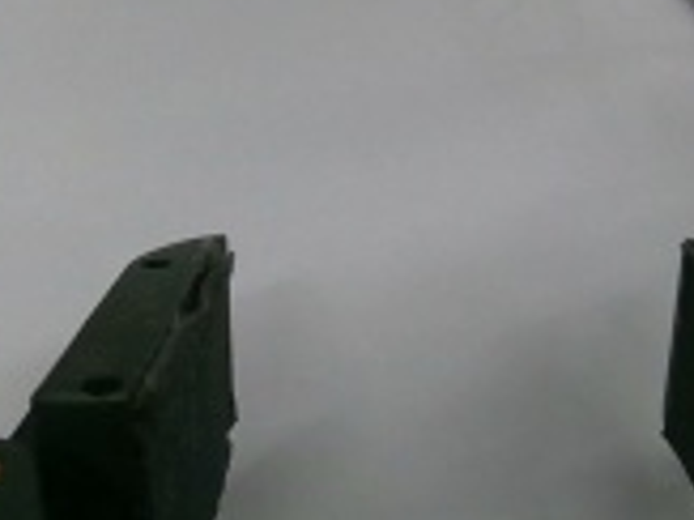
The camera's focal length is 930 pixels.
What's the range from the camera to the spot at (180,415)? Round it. 8 centimeters
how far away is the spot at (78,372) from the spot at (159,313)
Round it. 1 centimeter
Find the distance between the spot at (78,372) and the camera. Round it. 7 centimeters
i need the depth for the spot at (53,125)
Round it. 15 centimeters
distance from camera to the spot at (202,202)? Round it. 14 centimeters
